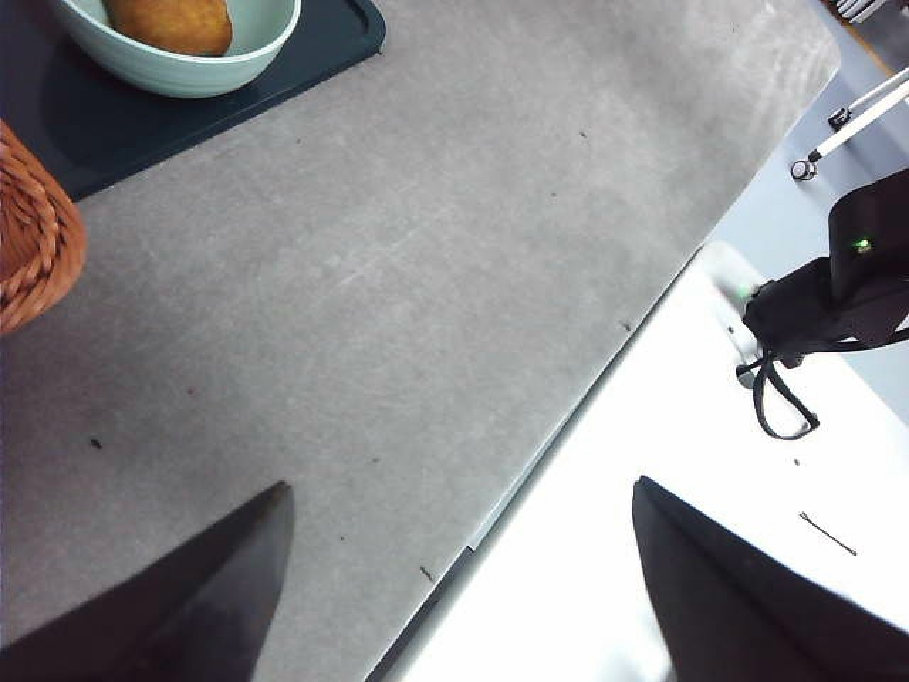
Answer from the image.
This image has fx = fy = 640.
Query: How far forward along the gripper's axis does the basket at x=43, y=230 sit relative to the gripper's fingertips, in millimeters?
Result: 128 mm.
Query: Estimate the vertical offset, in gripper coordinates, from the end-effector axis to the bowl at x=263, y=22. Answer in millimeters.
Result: 111 mm up.
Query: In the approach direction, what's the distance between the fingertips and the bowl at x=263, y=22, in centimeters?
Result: 29.2 cm.
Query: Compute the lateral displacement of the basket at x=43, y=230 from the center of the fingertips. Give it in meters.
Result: 0.153 m left.
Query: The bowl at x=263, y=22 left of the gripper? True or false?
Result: True.
